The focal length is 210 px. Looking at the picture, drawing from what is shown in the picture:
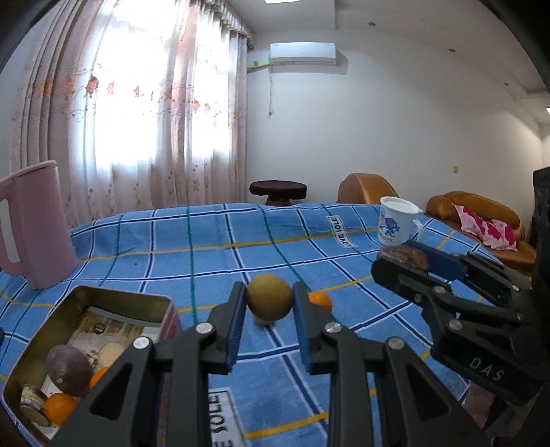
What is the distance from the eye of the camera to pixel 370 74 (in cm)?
176.9

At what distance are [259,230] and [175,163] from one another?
1.217 meters

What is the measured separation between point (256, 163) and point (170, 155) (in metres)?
1.447

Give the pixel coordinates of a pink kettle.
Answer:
(34, 224)

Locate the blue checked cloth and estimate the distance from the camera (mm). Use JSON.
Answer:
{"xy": [213, 261], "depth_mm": 339}

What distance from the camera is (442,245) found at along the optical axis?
353 millimetres

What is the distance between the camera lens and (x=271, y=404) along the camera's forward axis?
0.130 metres

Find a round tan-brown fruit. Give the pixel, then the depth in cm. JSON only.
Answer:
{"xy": [269, 297], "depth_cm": 10.7}

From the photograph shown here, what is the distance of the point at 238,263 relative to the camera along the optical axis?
338mm

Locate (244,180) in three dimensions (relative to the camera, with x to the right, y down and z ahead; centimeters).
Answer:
(-29.4, -67.2, 249.1)

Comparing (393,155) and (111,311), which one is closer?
(111,311)

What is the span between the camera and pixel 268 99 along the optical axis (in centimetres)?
220.8

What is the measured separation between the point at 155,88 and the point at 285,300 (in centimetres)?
150.8

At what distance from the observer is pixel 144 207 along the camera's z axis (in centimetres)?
113.8

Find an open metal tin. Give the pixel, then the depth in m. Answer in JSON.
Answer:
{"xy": [162, 303], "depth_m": 0.185}

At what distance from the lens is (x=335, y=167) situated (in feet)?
7.647

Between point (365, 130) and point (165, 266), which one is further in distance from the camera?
point (365, 130)

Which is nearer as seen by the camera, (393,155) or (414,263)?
(414,263)

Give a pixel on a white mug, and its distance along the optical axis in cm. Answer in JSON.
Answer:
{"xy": [397, 222], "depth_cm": 38.5}

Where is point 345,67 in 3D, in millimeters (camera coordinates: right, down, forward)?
(936, -2026, 1815)

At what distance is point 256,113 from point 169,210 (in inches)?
94.22

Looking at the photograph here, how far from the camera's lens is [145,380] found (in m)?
0.049

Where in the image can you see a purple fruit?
[69,369]
